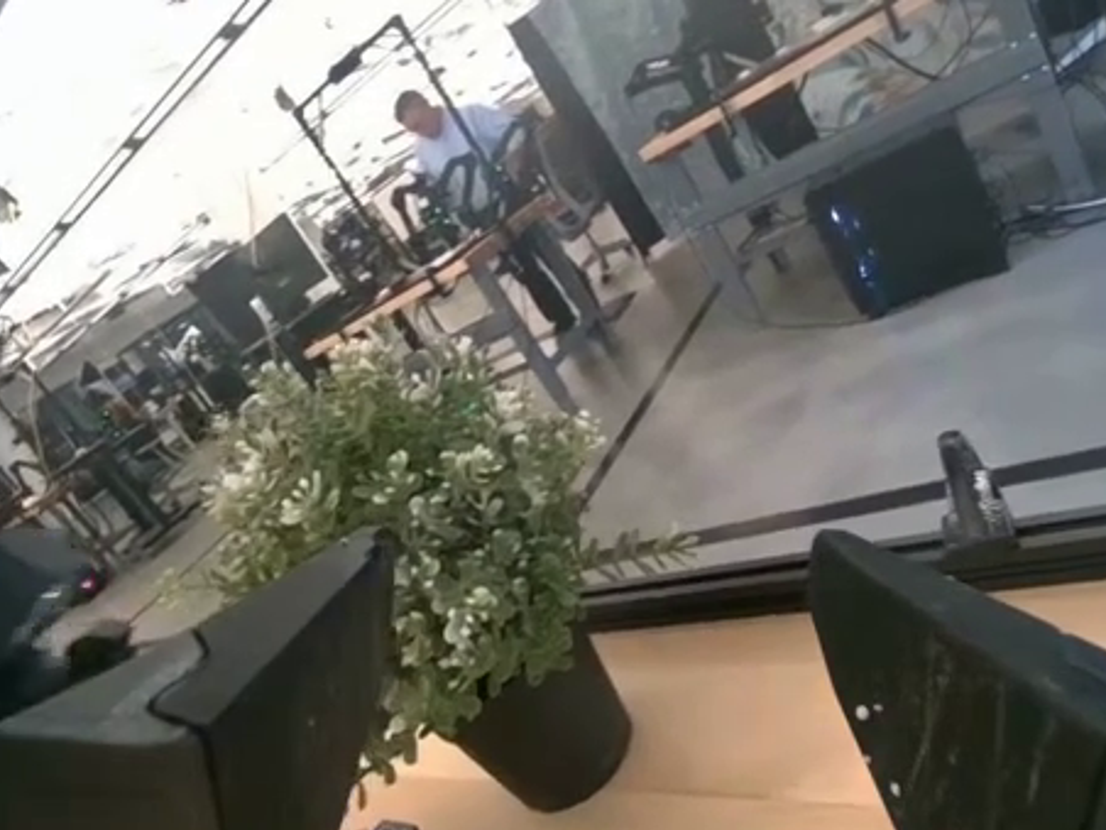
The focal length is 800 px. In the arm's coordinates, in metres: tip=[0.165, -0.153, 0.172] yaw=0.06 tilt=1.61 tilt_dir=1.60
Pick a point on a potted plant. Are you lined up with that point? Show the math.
Potted plant: pixel (412, 451)
Where the gripper would land if lowered vertically: below the image
Offset right in the image ≈ -0.072 m
Offset up in the image ≈ 0.177 m
Image right, in the arm's axes = (cos(yaw), sin(yaw)) = (cos(0.06), sin(0.06)) = (0.998, 0.060)
Image up, in the arm's axes = (-sin(yaw), cos(yaw)) = (-0.060, 0.998)
Move = offset right * image right + offset up * image up = -0.072 * (0.998, 0.060) + 0.177 * (-0.060, 0.998) = (-0.082, 0.172) m
Target = tip + move = (0.165, -0.153) + (-0.082, 0.172) = (0.083, 0.019) m
Length of the move = sqrt((-0.082)^2 + 0.172^2) = 0.191 m
Lined up (within 0.02 m)? 0.191 >= 0.02, so no
